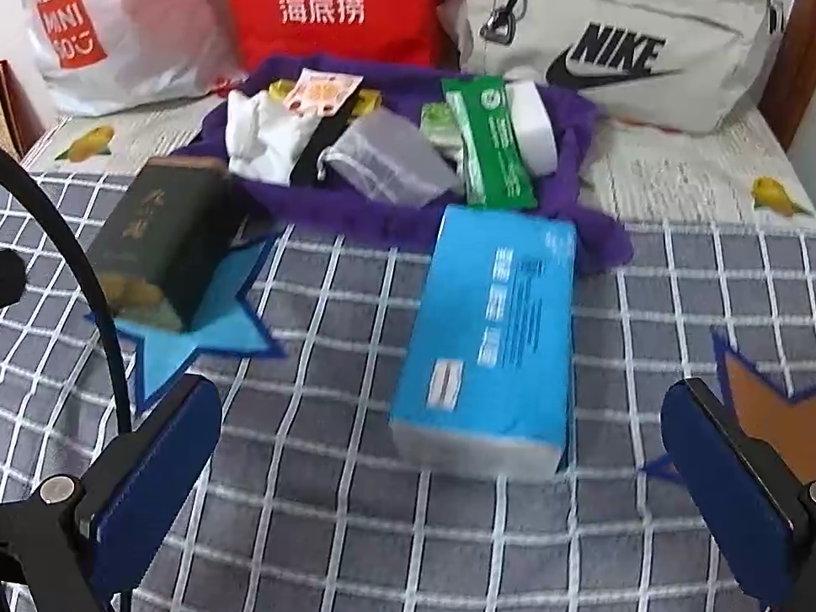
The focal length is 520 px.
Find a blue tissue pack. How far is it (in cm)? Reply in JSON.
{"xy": [484, 381], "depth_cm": 25.1}
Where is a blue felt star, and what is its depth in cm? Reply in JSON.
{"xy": [227, 328], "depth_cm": 33.5}
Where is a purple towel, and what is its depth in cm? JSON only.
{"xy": [335, 207], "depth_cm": 37.4}
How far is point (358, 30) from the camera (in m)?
0.50
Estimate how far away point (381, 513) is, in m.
0.25
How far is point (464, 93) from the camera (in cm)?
42.4
